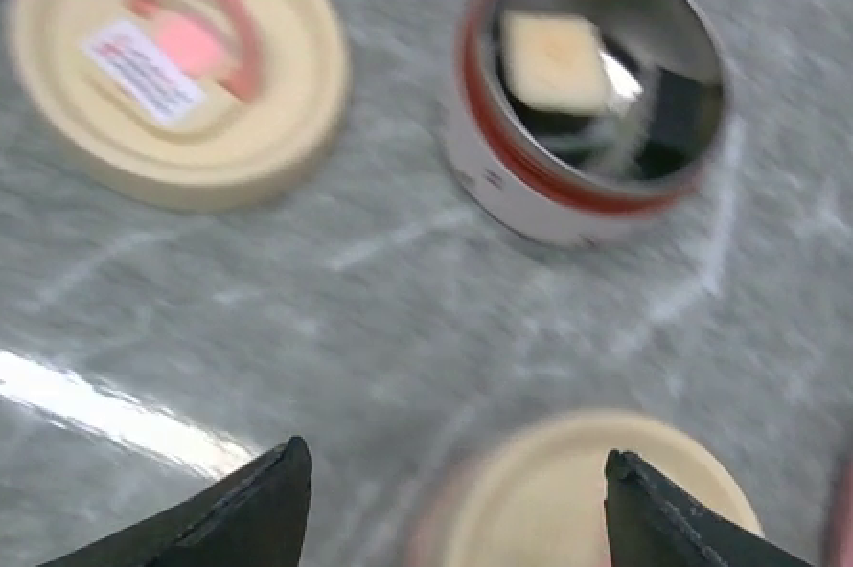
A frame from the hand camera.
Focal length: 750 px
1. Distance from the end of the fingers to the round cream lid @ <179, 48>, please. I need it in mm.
211 millimeters
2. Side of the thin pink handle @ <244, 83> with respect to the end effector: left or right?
Left
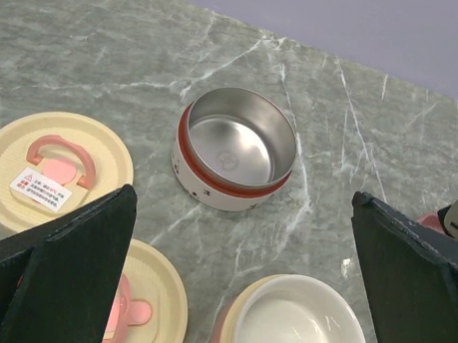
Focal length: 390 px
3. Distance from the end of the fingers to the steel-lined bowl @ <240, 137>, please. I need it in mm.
268 millimeters
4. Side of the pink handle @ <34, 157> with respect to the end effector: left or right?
Left
